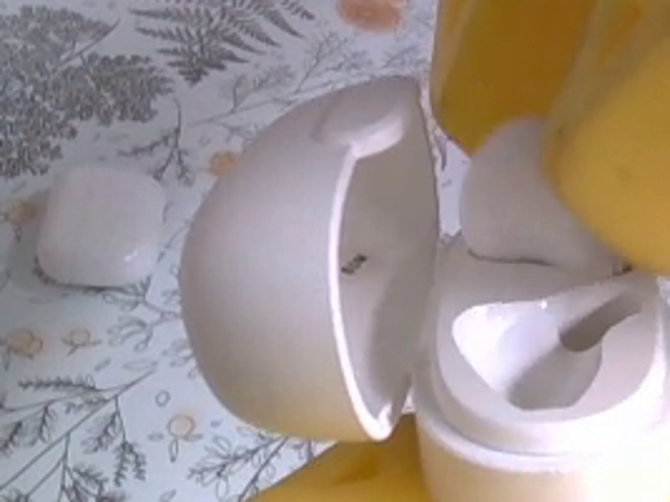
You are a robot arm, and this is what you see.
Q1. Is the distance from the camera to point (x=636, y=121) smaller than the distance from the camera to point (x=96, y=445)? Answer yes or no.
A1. yes

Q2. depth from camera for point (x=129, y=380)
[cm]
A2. Roughly 39.2 cm from the viewpoint.

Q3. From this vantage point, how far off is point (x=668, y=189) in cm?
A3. About 6.6 cm from the camera.

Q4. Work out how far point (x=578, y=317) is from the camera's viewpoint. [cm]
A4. Somewhere near 7.9 cm.

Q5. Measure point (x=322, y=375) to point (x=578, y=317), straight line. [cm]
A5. My estimate is 2.4 cm.

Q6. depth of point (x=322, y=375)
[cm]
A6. About 6.7 cm.

